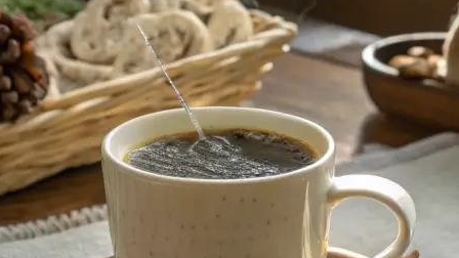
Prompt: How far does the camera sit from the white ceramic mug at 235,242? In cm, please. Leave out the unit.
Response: 70.4

